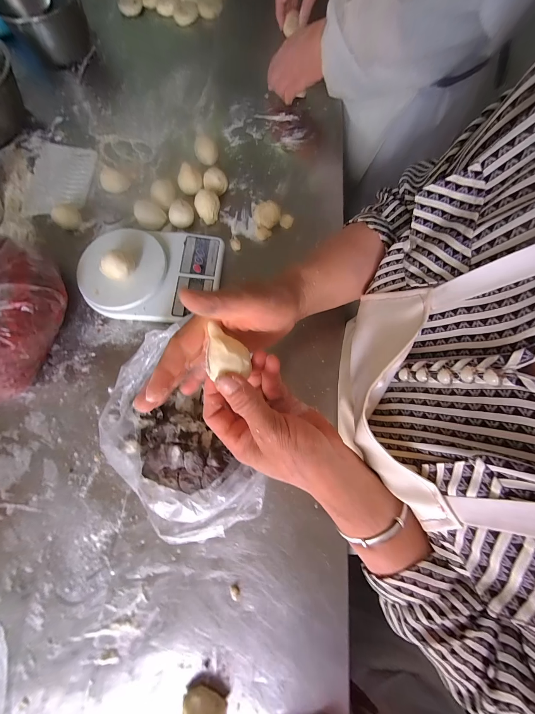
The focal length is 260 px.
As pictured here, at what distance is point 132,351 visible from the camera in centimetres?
40.3

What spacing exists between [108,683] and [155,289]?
1.595ft

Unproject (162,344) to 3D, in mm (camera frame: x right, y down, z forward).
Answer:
(-134, -17, 334)

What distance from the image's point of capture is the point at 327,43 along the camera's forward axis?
1.271 feet

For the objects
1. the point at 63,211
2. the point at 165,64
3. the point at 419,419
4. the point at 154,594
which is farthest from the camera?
the point at 165,64

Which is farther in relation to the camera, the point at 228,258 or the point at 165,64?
the point at 165,64

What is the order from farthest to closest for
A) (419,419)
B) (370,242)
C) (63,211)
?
(63,211) → (370,242) → (419,419)

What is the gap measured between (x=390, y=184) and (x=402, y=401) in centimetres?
60.0

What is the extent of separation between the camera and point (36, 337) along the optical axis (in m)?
0.348

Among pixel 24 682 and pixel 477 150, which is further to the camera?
pixel 24 682

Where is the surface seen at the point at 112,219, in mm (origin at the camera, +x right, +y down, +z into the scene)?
(-280, -247, 473)

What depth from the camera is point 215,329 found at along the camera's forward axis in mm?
222

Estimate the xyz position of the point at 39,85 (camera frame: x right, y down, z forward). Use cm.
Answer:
(-52.6, -62.5, 60.4)

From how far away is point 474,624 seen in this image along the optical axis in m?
0.195

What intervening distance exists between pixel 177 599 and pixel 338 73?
770 mm

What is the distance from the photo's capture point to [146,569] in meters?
0.325

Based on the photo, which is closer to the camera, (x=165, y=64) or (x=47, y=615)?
(x=47, y=615)

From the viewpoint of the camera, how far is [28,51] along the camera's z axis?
59.2 cm

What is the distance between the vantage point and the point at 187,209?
1.450ft

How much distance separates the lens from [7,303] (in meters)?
0.330

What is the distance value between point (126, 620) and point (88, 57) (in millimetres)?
1059

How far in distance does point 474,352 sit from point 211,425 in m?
0.220

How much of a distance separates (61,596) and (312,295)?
0.461 metres
